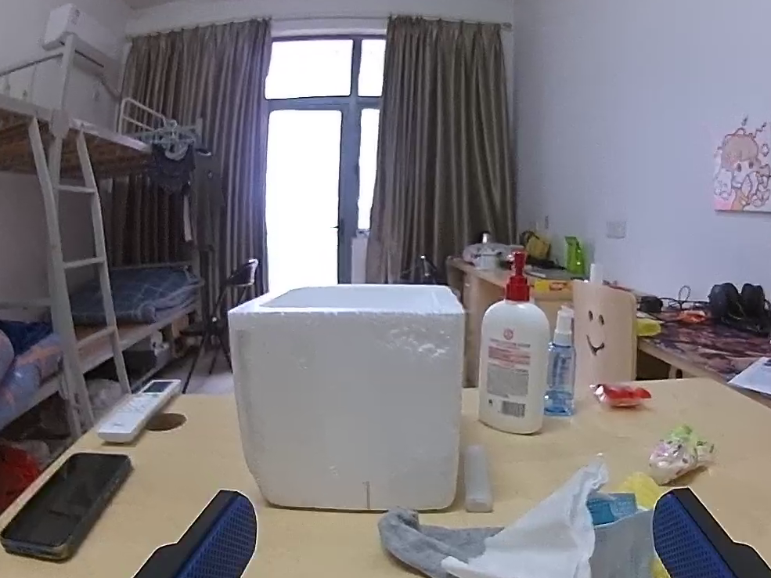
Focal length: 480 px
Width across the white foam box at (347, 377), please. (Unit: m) 0.166m
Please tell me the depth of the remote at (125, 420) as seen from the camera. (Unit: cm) 44.5cm
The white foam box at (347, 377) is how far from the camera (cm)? 33.4cm
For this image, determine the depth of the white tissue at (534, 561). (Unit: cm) 21.9cm
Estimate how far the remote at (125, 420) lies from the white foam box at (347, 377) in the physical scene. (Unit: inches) 12.5in
